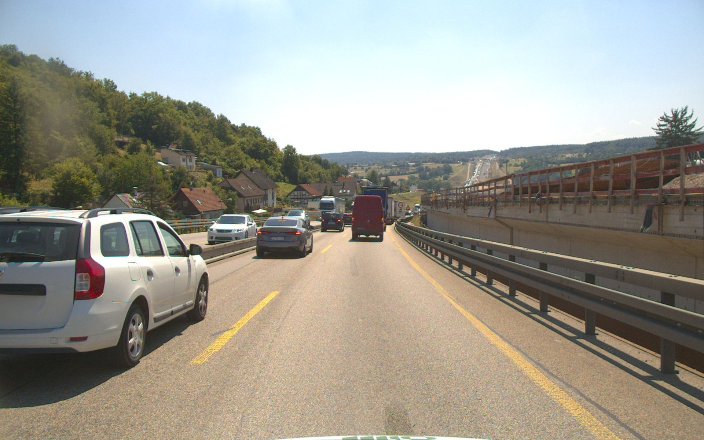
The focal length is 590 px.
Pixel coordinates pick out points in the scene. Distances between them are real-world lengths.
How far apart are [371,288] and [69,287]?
8.59 metres

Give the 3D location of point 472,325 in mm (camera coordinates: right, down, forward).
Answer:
(1672, 1507, 8604)

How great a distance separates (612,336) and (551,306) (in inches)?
109

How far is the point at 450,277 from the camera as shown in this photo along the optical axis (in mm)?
15193

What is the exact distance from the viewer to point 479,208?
4254 cm

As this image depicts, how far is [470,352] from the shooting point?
690cm

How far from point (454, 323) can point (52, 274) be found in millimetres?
5593

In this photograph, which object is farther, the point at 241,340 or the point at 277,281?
the point at 277,281

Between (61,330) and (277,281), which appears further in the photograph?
(277,281)

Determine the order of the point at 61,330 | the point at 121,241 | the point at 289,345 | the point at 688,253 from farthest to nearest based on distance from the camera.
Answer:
the point at 688,253 > the point at 289,345 > the point at 121,241 > the point at 61,330

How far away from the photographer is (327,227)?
50.2 m

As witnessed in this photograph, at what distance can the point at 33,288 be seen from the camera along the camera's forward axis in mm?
4572

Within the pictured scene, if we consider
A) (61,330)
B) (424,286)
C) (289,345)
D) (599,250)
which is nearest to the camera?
(61,330)

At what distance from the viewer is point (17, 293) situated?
179 inches

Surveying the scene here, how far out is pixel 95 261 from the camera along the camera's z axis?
528cm

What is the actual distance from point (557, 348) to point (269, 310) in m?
4.40

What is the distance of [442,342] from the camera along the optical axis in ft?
24.2

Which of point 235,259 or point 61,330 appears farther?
point 235,259

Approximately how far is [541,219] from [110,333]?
1010 inches

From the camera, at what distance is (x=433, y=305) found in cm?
1032

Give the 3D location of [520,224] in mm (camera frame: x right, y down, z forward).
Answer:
(9257, 428, 33723)

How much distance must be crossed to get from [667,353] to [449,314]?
3167 mm

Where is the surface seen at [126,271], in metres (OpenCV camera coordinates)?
(-2.22, 0.51, 5.69)
